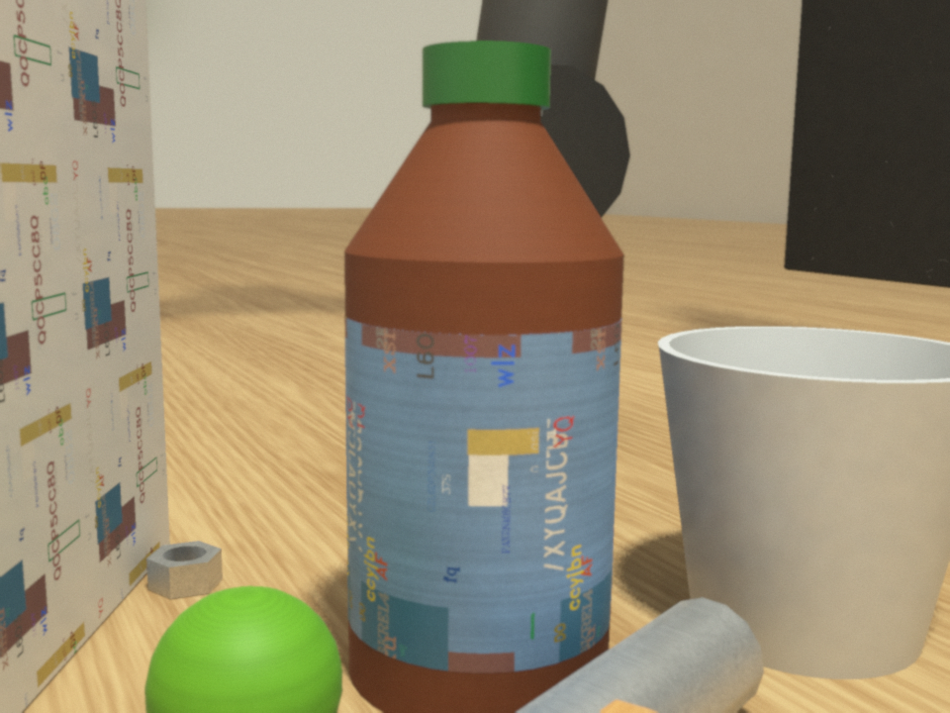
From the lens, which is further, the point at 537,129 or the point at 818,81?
the point at 818,81

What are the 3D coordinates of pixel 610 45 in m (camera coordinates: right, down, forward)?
(0.582, -1.342, 4.203)

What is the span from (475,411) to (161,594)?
14.0cm

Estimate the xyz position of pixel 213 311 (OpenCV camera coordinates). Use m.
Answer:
(-0.250, -0.043, 0.933)

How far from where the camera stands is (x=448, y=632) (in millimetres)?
217

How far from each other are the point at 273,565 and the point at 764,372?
171 millimetres

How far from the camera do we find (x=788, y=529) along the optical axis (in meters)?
0.238

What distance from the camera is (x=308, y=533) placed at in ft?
1.136

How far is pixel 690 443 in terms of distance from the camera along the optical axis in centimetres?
25.5

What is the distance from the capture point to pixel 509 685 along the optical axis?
0.720 ft

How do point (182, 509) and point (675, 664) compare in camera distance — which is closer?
point (675, 664)

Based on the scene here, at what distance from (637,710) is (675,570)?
0.137 metres

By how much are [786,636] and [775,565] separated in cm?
2.0

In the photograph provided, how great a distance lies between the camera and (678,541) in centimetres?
34.3

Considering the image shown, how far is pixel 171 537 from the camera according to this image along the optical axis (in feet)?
1.118

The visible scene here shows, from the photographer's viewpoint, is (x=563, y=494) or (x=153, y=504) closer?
(x=563, y=494)

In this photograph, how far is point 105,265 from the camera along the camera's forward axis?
271 millimetres
